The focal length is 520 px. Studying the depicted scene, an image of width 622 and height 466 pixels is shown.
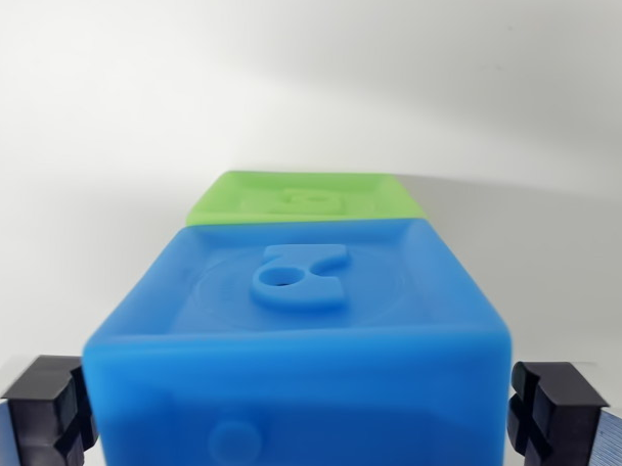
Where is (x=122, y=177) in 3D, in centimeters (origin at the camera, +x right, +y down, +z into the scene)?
(-5.9, -1.7, 16.3)

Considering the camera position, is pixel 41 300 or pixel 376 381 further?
pixel 41 300

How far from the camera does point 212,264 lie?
9.3cm

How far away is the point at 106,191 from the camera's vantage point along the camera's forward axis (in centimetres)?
16.4

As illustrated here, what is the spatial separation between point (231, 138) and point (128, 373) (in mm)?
105

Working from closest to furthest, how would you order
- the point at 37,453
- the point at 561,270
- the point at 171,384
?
the point at 171,384
the point at 37,453
the point at 561,270

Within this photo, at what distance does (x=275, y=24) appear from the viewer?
0.490ft

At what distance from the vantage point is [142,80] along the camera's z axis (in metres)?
0.154

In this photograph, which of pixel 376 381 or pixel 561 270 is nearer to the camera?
pixel 376 381

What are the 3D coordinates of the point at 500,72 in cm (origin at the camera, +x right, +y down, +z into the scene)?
(5.5, -4.7, 15.2)

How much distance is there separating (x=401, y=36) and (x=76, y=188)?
0.109 meters

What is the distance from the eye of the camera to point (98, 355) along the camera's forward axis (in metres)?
0.064

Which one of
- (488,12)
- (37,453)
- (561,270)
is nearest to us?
(37,453)

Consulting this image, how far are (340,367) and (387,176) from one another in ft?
0.331

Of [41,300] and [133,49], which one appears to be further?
[41,300]

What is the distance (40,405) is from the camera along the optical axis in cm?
8.8

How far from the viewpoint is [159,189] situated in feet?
0.537

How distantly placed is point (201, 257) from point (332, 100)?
79mm

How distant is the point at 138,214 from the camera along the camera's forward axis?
166mm

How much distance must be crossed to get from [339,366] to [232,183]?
0.091 metres

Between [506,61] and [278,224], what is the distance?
0.089m

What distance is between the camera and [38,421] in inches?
3.48

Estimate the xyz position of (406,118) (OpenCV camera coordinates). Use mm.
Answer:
(29, -35, 156)
